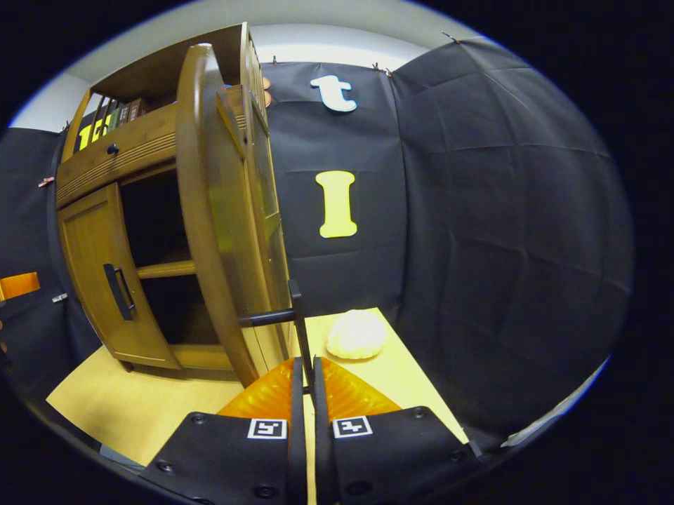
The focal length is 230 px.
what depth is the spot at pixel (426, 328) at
1.031 metres
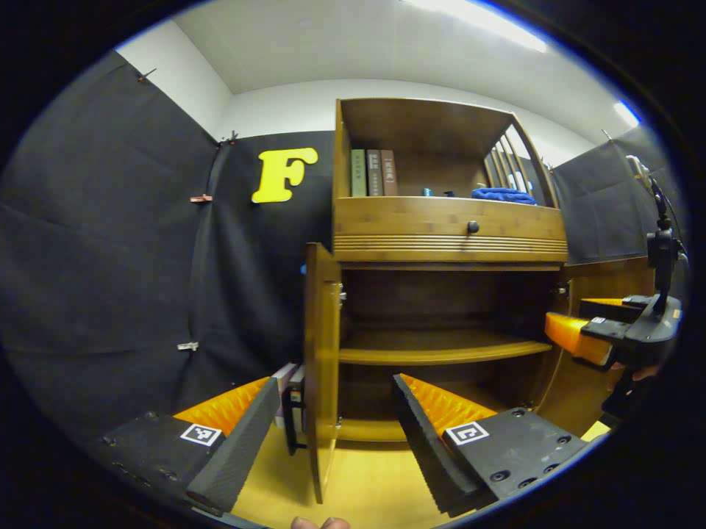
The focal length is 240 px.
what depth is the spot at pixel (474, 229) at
0.428 metres
